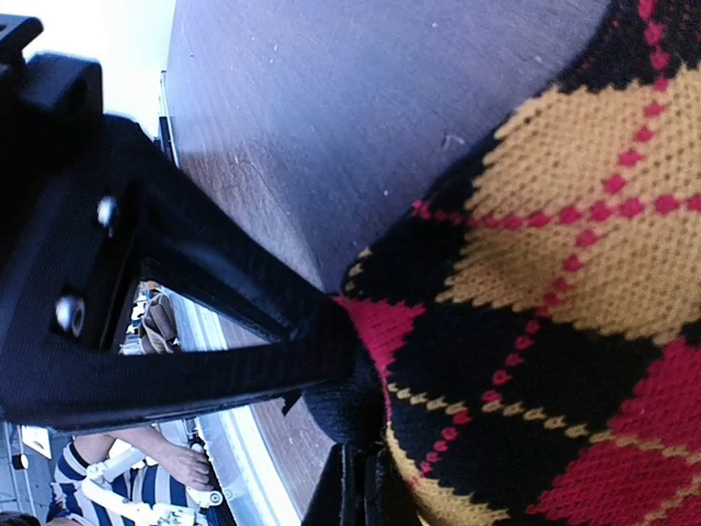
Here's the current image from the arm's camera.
- camera-to-point x=513, y=419 distance: 5.2 cm.
- depth to point x=165, y=196: 7.1 cm.
- more distant of point x=205, y=60 / point x=428, y=78: Point x=205, y=60.
- point x=349, y=67 distance from viewpoint: 8.3 cm.
- point x=223, y=100 z distance from camera: 17.8 cm.
- point x=406, y=16 camera range: 6.4 cm.
